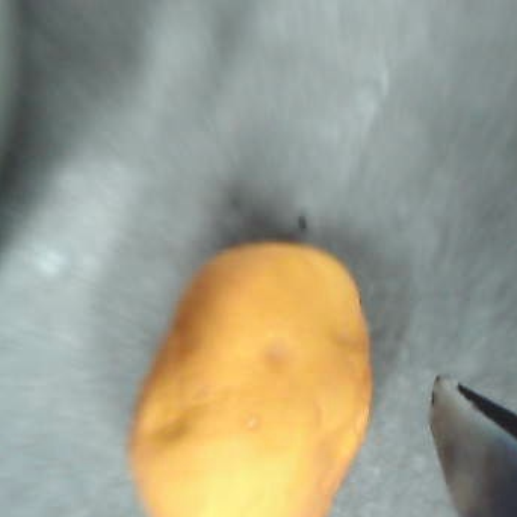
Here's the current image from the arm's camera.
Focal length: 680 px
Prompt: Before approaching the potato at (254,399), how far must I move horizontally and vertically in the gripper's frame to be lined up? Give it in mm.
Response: It's 13 mm right and 24 mm down.

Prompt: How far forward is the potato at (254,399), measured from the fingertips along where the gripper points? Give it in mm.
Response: 35 mm in the pointing direction.

